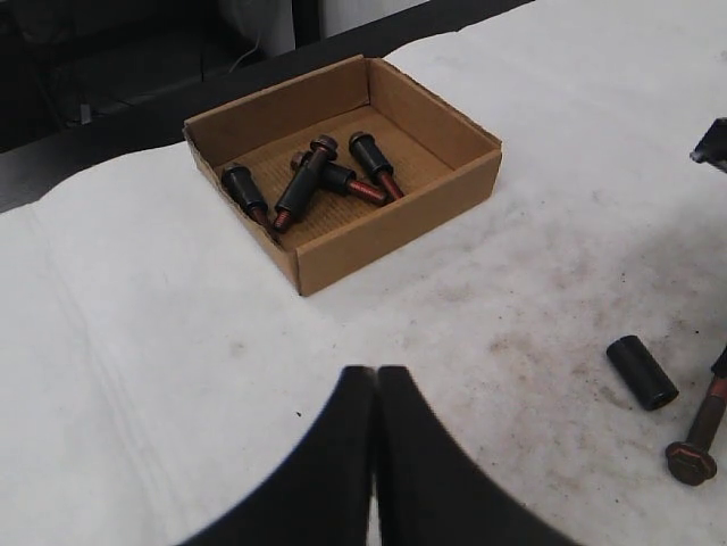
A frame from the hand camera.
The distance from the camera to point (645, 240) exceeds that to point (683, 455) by 0.107 metres.
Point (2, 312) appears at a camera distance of 0.324 metres.
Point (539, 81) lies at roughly 0.481 metres from the camera.
